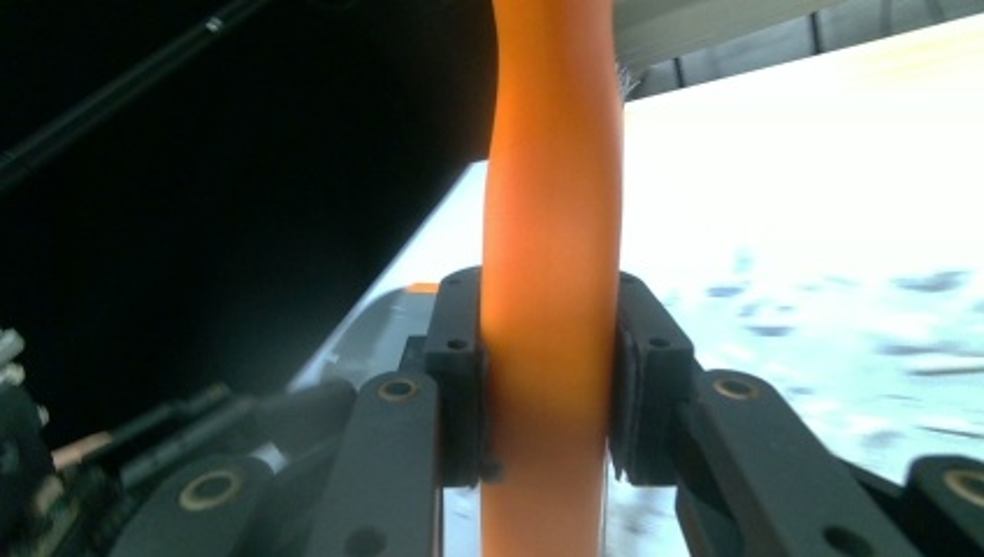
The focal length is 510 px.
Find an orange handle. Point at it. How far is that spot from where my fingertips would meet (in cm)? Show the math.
Where the fingertips would meet: pixel (531, 307), depth ≈ 11.2 cm
Orange handle: pixel (553, 268), depth ≈ 8.0 cm
Ahead = object depth - fingertip depth = 8.0 - 11.2 = -3.2 cm
Right of the fingertips ≈ 0.1 cm
Down from the fingertips ≈ -0.8 cm
Total distance = sqrt(ahead^2 + right^2 + down^2) = sqrt((-3.2)^2 + 0.1^2 + (-0.8)^2) = 3.3 cm
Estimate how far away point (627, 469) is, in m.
0.081
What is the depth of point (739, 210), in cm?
31.1
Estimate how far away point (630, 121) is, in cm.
50.5
